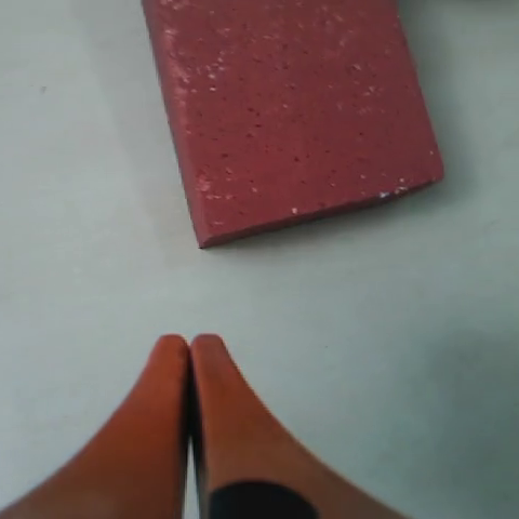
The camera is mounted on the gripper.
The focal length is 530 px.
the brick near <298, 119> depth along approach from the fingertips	0.160 meters.
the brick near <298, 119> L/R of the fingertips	Right.
